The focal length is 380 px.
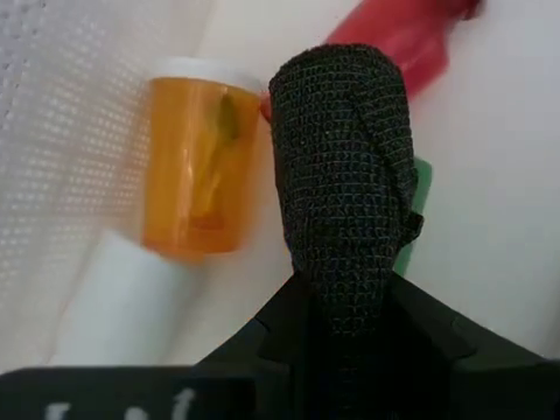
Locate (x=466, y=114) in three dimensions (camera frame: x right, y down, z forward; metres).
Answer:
(0.079, -0.041, 0.156)

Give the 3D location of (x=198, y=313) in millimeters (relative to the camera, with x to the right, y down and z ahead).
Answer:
(-37, 48, 177)

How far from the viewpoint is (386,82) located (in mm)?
94

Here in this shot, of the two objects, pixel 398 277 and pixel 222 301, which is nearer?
pixel 398 277

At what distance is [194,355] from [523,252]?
151 mm

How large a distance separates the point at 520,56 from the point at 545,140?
0.122 feet

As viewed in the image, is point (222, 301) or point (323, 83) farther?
point (222, 301)

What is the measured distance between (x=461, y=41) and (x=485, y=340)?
0.141 meters

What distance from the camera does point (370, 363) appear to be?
0.273ft

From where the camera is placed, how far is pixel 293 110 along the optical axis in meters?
0.095

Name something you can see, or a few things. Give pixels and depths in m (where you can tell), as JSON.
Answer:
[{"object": "small white bottle", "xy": [119, 309]}, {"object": "orange pill bottle", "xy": [198, 163]}, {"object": "black block", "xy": [343, 175], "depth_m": 0.088}, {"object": "red tube", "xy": [406, 34], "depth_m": 0.136}, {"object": "green block", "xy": [418, 191]}]

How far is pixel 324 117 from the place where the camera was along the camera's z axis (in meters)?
0.091

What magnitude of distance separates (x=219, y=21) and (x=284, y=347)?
6.53 inches

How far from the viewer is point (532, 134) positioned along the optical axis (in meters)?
0.151

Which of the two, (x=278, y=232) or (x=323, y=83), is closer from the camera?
(x=323, y=83)

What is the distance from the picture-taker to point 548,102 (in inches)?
5.90

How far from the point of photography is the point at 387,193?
3.48 inches

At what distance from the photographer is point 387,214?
0.087m
